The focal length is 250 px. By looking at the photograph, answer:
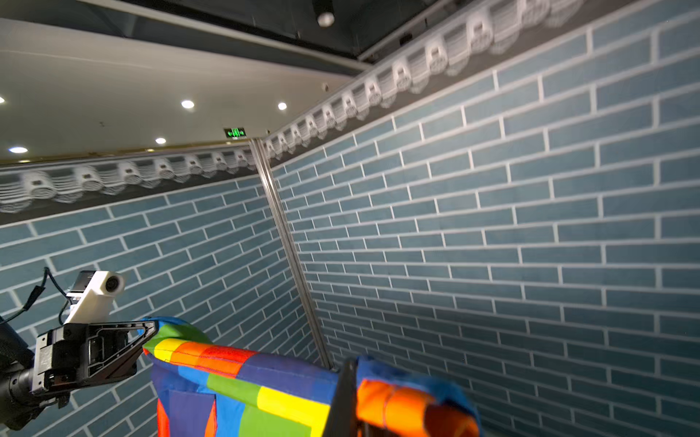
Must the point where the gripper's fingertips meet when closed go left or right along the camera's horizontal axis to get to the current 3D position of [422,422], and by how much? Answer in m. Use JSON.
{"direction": "right", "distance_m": 0.020}

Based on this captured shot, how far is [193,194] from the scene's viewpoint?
74.1 centimetres

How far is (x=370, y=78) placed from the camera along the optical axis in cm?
55.9

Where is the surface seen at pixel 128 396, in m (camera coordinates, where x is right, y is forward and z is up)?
(-0.560, 0.601, -0.386)

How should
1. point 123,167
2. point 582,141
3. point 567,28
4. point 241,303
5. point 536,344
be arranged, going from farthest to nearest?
point 241,303, point 123,167, point 536,344, point 582,141, point 567,28

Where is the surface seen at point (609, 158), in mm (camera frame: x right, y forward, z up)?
(401, 390, 103)

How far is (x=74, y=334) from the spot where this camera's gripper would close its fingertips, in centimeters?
39.4

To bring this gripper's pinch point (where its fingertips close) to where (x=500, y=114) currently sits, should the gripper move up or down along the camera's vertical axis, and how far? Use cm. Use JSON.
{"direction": "up", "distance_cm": 24.5}

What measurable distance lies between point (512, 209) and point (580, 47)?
253 mm

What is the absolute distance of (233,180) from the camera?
2.733 feet

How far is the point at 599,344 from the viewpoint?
18.90 inches

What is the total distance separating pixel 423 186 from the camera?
58.4 cm

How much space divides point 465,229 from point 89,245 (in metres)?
0.871

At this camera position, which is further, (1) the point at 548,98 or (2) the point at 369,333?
(2) the point at 369,333

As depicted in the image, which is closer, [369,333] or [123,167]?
[123,167]

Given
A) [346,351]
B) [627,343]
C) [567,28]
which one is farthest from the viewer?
[346,351]

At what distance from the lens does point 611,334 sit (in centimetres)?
46.3

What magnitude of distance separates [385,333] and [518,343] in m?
0.391

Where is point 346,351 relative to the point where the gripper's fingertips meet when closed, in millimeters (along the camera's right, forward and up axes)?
(-39, 922, -427)

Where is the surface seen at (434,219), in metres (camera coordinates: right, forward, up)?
(0.189, 0.596, 0.017)

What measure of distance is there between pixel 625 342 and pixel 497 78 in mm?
511

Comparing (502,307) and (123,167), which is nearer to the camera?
(502,307)

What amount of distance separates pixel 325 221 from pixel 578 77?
662mm

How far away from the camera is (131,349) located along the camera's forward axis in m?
0.304

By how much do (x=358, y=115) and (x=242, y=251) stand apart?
1.878 ft

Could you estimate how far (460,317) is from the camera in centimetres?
64.4

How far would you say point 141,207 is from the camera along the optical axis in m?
0.649
